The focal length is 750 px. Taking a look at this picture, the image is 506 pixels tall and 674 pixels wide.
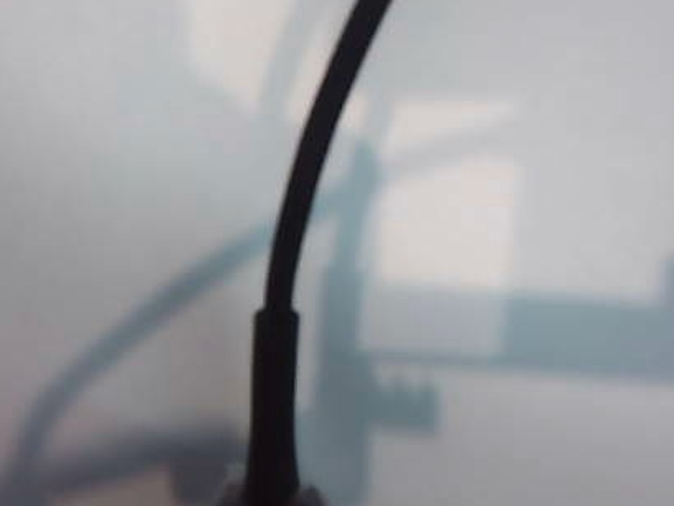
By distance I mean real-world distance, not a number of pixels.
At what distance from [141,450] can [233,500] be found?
0.102ft

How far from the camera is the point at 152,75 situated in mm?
95

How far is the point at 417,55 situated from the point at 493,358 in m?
0.045

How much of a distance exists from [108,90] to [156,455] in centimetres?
5.7

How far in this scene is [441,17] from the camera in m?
0.091

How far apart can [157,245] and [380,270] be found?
31 mm

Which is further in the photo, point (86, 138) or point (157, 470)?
point (157, 470)

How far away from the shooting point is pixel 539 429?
0.113 meters

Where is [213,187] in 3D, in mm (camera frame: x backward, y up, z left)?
(-101, 9, 17)

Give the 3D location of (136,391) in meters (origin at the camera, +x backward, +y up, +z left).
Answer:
(-0.114, -0.021, 0.030)

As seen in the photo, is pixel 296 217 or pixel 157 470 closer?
pixel 296 217

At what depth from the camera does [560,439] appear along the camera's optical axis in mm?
114

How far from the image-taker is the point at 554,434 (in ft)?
0.373

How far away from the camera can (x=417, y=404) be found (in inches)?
4.42

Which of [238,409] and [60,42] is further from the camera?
[238,409]

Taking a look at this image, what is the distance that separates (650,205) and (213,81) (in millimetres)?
60

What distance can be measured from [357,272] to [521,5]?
1.60 inches

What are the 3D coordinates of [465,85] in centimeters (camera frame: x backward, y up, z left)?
(-9.4, 2.1, -1.6)

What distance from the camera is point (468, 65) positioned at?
3.66 inches

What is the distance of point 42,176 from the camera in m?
0.102

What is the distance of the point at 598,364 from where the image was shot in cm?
10.9
